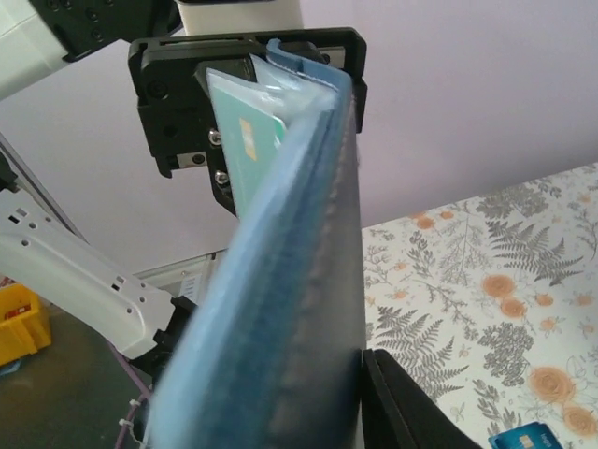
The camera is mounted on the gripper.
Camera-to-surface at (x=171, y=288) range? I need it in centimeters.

73.5 cm.

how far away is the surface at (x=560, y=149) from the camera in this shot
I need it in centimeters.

Roughly 68.4 cm.

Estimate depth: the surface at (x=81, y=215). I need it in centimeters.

I'd estimate 72.3 cm.

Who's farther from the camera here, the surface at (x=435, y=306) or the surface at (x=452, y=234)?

Looks like the surface at (x=452, y=234).

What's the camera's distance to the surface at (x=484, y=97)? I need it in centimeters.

62.8 cm.

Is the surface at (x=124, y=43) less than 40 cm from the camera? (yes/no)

no

